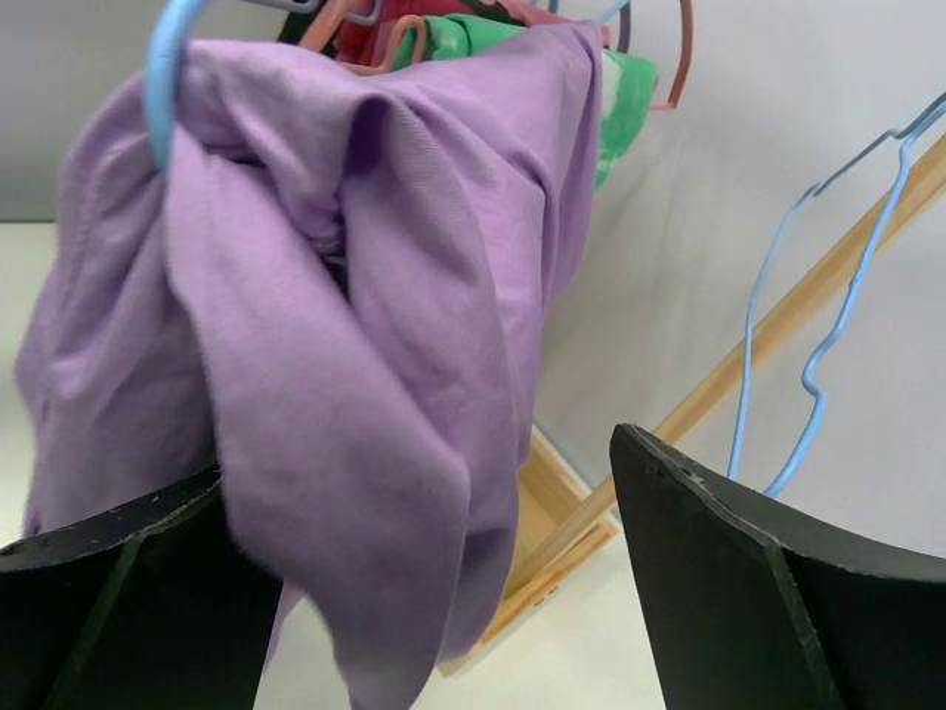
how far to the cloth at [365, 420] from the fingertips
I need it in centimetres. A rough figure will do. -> 7
